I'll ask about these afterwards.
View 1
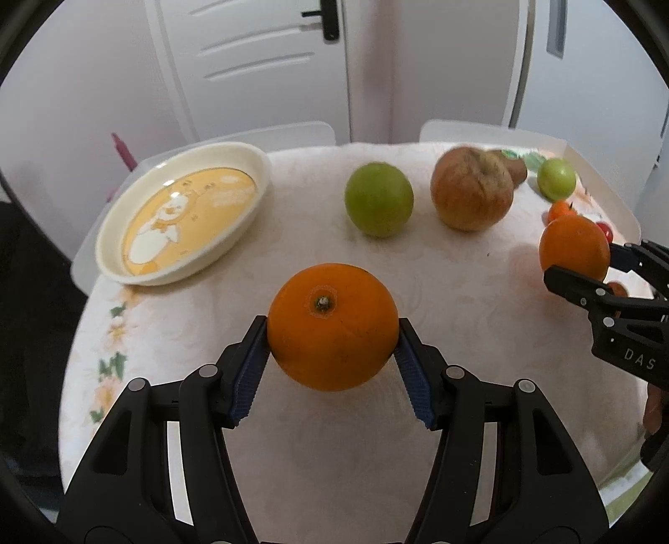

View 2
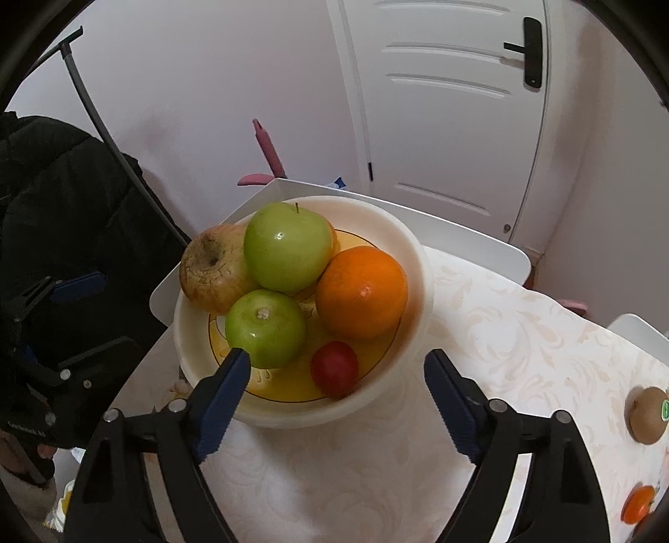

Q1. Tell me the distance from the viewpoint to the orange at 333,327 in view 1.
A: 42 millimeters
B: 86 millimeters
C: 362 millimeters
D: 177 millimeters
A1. B

